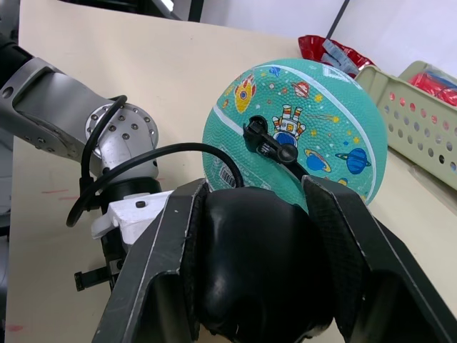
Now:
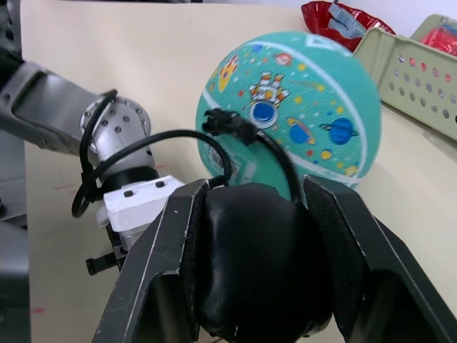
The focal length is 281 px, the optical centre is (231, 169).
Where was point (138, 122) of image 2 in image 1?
[146, 131]
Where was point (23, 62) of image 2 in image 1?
[31, 56]
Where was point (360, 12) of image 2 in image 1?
[351, 50]
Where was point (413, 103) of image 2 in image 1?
[401, 140]
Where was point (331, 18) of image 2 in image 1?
[325, 53]
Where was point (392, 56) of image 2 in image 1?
[384, 93]
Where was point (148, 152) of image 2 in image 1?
[154, 163]
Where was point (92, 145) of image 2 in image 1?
[96, 150]
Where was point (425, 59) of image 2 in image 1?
[414, 100]
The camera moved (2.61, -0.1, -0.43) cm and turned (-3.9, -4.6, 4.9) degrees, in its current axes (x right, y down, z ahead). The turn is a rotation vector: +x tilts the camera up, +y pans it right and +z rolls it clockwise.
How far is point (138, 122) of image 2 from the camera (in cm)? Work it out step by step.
In image 1: (146, 131)
Lens distortion: small
Without the rotation = (146, 131) rotated by (3.9, 4.6, -4.9) degrees = (166, 119)
Disparity in x = 166 - 138 = 28 px
Pixels from centre = 166 - 231 = -65 px
Depth = (focal length · move right - pixels from centre · move ahead) / disparity = (281 · 2.61 - (-65) · (-0.43)) / 28 = (733.41 - 27.95) / 28 = 705.46 / 28 = 25.2 cm
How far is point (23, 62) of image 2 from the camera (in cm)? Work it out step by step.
In image 1: (31, 56)
Lens distortion: too large to triangulate
Depth by eye ≈ 22.7 cm
